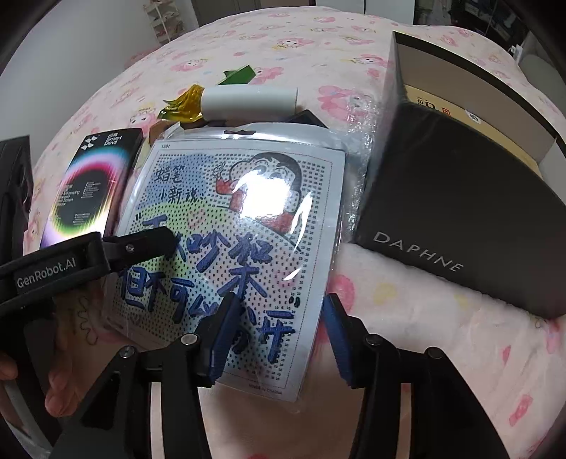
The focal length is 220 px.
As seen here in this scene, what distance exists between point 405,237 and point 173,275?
152mm

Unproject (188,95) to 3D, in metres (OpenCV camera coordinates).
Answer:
(-0.113, -0.182, 0.208)

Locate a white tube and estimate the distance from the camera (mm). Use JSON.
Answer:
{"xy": [248, 102], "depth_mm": 184}

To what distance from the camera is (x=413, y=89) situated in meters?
0.188

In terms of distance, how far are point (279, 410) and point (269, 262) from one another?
9.4 centimetres

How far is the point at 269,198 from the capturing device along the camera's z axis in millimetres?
137

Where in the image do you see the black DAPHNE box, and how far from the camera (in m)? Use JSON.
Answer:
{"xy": [460, 212], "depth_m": 0.078}

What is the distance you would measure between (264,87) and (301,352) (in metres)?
0.234

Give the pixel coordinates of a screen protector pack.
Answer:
[88, 187]

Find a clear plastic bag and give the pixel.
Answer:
(241, 226)

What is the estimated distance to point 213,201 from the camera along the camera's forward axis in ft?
0.468

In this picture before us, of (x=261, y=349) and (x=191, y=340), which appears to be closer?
(x=191, y=340)

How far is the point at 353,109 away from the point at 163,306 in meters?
0.261

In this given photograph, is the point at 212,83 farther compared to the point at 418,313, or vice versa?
the point at 212,83

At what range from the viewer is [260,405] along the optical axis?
10.6 centimetres

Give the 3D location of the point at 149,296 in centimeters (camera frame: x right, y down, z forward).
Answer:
(-9.4, 4.0, 13.2)

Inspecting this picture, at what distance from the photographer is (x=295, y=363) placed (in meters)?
0.111

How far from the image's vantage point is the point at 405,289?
0.127 m

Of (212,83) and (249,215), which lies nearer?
(249,215)

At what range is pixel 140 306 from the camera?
131mm

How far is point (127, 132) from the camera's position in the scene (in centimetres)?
21.5
